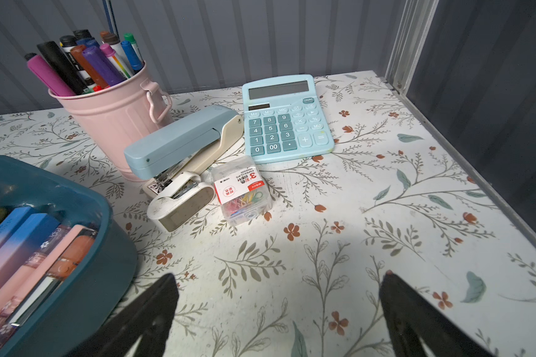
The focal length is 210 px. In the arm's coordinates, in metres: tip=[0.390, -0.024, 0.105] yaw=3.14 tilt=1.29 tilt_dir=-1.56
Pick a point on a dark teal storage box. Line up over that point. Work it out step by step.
Dark teal storage box: at (77, 308)
Where the gripper would land: (290, 334)
Error right in the image: about -0.144 m
Error up in the image: about 0.007 m
Image right, in the arm's axes = (cos(yaw), sin(yaw)) = (cos(3.14), sin(3.14)) = (-1.000, 0.002)
Image up, in the arm's axes = (-sin(yaw), cos(yaw)) = (-0.002, -1.000)
Move = error right * image right + error up * image up = -0.144 * (-1.000, 0.002) + 0.007 * (-0.002, -1.000) = (0.144, -0.007) m
Goal = tip + move = (0.390, -0.024) + (0.144, -0.007) = (0.534, -0.031) m
Length of the move = sqrt(0.144^2 + (-0.007)^2) = 0.144 m
Lined up before the move (within 0.02 m)? 0.144 >= 0.02, so no
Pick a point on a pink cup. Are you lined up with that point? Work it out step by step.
Pink cup: at (118, 113)
Where the gripper would land: (290, 334)
Error right in the image: about -0.175 m
Error up in the image: about 0.162 m
Image right, in the arm's axes = (cos(yaw), sin(yaw)) = (cos(3.14), sin(3.14)) = (-1.000, 0.002)
Image up, in the arm's axes = (-sin(yaw), cos(yaw)) = (-0.002, -1.000)
Move = error right * image right + error up * image up = -0.175 * (-1.000, 0.002) + 0.162 * (-0.002, -1.000) = (0.175, -0.162) m
Goal = tip + move = (0.390, -0.024) + (0.175, -0.162) = (0.565, -0.186) m
Length of the move = sqrt(0.175^2 + (-0.162)^2) = 0.238 m
Lined up (within 0.02 m)? 0.238 >= 0.02, so no
